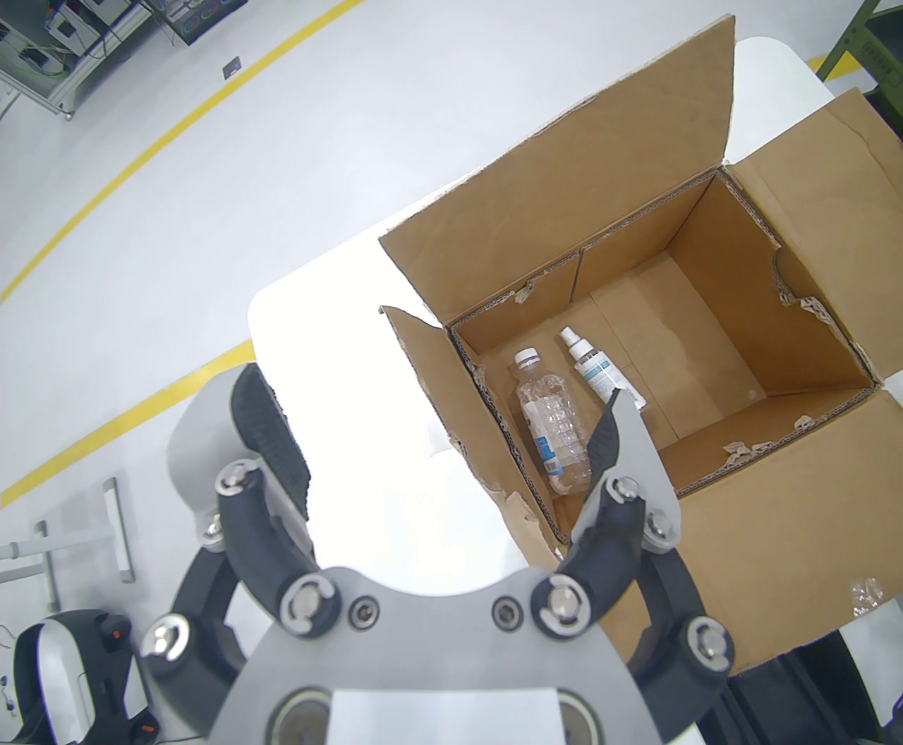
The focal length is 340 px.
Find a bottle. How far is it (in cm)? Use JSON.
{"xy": [547, 404], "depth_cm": 41.6}
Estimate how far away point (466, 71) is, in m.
1.279
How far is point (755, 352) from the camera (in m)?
0.378
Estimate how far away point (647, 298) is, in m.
0.445
